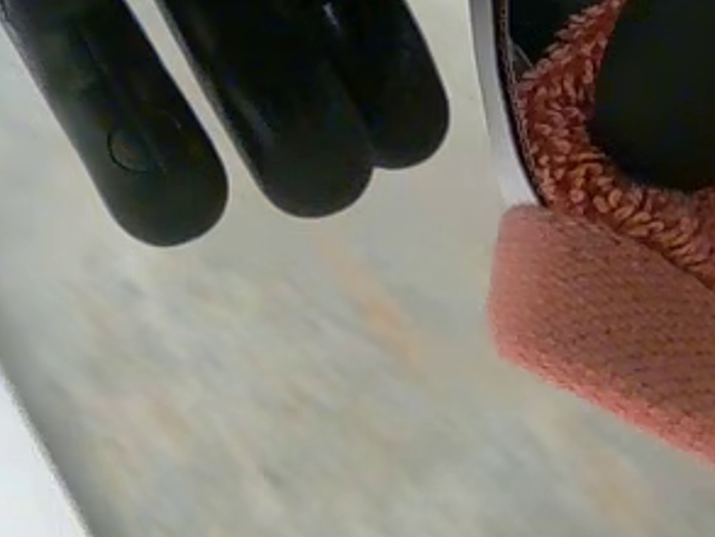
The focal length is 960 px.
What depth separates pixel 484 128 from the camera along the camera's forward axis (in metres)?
0.571

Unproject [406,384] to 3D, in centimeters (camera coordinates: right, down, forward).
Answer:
(2.9, 6.6, 55.7)

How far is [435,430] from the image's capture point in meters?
0.546

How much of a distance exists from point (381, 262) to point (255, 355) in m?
0.096

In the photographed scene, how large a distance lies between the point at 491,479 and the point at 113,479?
236 mm

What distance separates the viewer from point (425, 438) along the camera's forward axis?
0.547 metres

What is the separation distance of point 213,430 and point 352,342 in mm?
101

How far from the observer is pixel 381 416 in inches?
21.97

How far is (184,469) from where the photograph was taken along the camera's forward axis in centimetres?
59.1

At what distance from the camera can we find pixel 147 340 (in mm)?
617

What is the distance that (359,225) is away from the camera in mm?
586

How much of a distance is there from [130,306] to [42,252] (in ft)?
0.262

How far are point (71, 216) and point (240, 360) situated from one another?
163 millimetres

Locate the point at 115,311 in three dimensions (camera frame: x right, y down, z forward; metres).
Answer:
(-0.154, 0.027, 0.628)

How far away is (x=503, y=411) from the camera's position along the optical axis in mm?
536

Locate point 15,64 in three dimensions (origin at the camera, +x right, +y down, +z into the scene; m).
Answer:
(-0.244, -0.147, 0.696)

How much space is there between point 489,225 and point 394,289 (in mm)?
68

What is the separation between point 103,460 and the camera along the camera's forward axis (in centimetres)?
61.0
